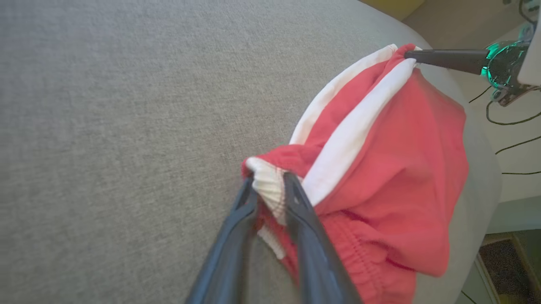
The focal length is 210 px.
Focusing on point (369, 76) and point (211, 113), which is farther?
point (369, 76)

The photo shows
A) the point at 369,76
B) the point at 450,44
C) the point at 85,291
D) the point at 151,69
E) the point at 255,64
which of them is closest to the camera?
the point at 85,291

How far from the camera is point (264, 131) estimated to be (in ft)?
0.442

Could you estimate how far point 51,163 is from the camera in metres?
0.081

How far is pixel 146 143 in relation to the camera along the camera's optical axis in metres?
0.101

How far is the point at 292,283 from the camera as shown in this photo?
0.110 meters

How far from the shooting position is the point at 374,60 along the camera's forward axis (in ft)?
0.684

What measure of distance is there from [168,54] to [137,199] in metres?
0.087

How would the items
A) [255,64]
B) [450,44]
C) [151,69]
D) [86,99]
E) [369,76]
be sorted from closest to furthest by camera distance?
1. [86,99]
2. [151,69]
3. [255,64]
4. [369,76]
5. [450,44]

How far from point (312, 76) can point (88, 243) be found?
0.586ft

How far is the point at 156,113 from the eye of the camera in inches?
4.25

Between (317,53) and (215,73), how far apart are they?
4.40 inches

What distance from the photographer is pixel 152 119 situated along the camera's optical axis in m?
0.106

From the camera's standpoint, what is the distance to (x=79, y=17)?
0.109 m

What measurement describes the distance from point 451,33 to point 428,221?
0.706m

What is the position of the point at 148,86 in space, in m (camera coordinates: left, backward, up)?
(0.065, -0.111, 0.032)

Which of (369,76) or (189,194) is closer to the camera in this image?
(189,194)

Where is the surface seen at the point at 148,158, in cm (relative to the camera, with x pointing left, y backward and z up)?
(5.7, -9.9, -0.6)

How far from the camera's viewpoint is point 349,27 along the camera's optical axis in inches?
10.19

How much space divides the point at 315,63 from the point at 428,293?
221 mm

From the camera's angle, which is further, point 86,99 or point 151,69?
point 151,69

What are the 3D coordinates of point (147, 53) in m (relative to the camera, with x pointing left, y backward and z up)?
(0.070, -0.119, 0.054)

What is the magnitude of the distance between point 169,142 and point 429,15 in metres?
0.812
